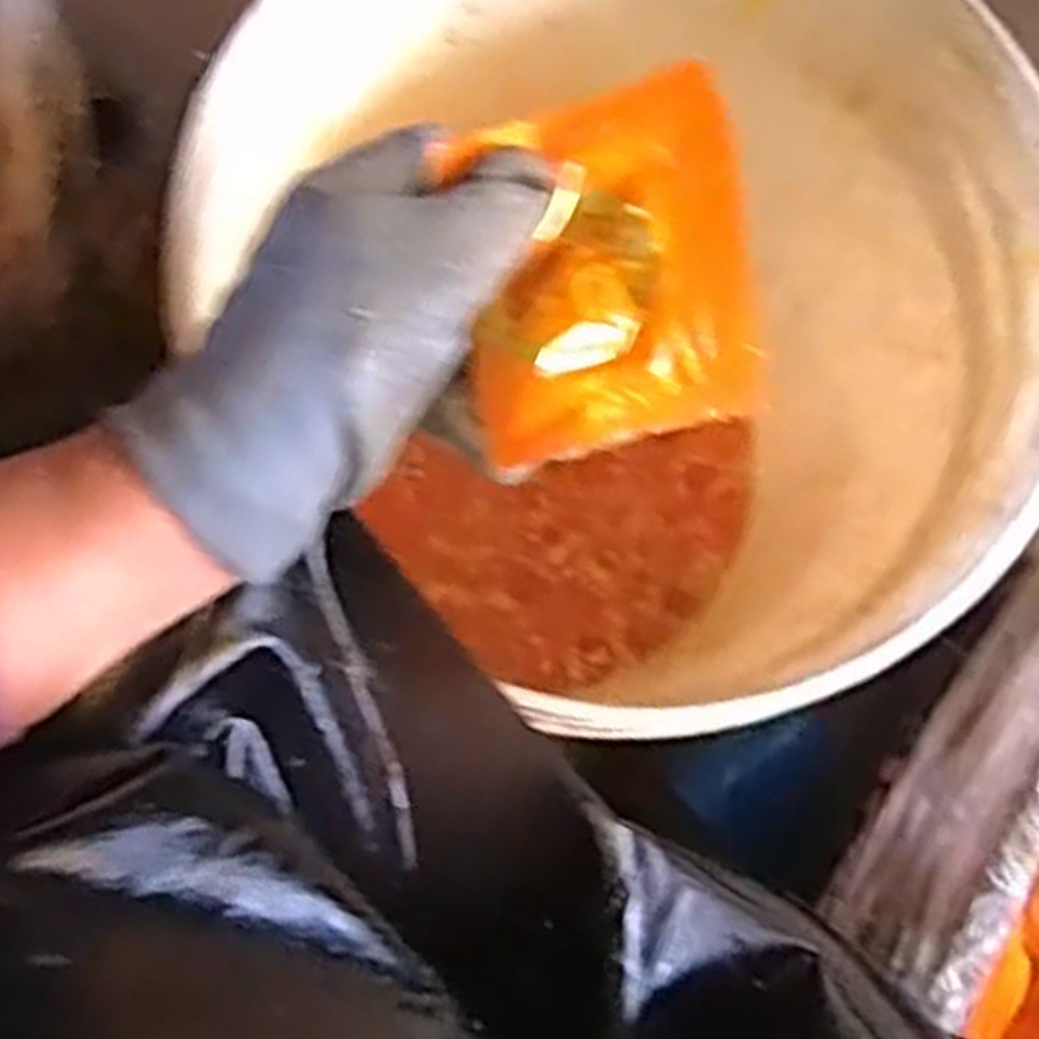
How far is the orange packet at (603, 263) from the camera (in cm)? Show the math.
Edge pixels: (603, 92), (603, 452)
Real size ≈ 10.0 cm
Size in the image = 452 - 92 = 360 px
Focal length ≈ 1360 px
Depth = focal length × real size / size in the image = 1360 × 10.0 / 360 = 37.8 cm
